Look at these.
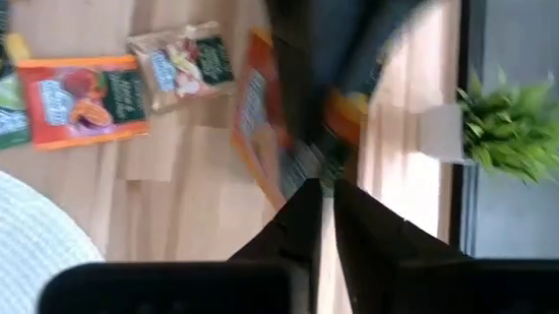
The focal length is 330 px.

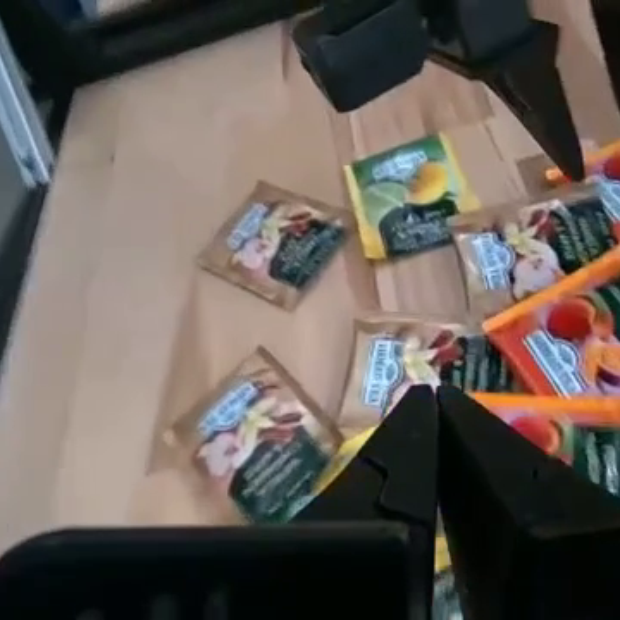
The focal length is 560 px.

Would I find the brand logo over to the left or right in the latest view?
Right.
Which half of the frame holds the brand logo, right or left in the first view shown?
Left.
